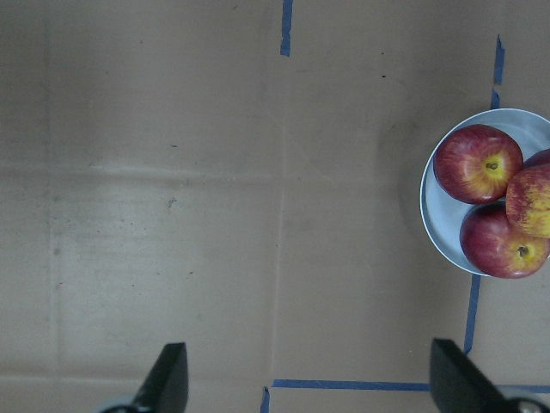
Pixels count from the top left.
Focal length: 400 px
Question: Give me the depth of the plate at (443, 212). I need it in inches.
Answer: Around 17.3 in.

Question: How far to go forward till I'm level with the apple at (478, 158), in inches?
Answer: Around 8.8 in.

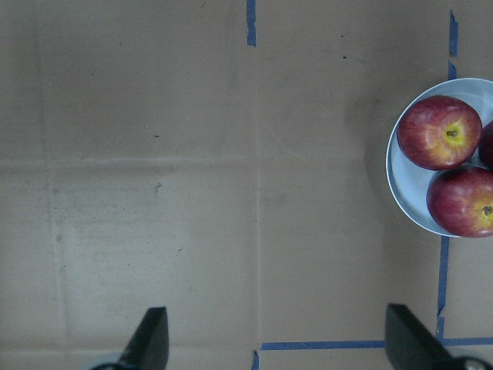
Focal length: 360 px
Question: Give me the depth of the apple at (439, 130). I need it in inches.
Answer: Around 14.0 in.

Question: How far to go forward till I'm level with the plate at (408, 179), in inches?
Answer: Around 10.6 in.

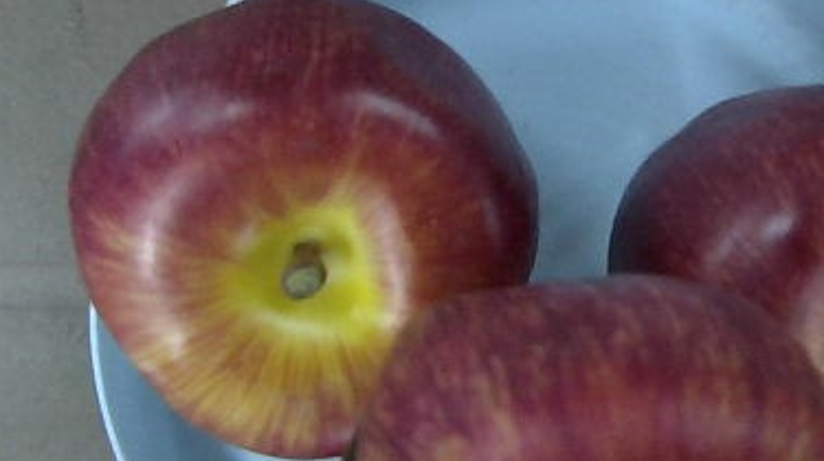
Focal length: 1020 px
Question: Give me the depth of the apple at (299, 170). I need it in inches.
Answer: Around 5.9 in.

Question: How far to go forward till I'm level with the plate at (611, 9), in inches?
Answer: Around 2.4 in.

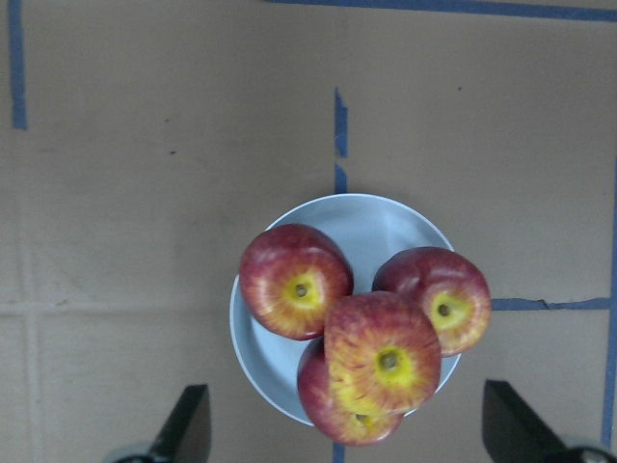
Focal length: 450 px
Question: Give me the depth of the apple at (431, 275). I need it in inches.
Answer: Around 11.3 in.

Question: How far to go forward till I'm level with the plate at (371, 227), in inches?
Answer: Around 7.4 in.

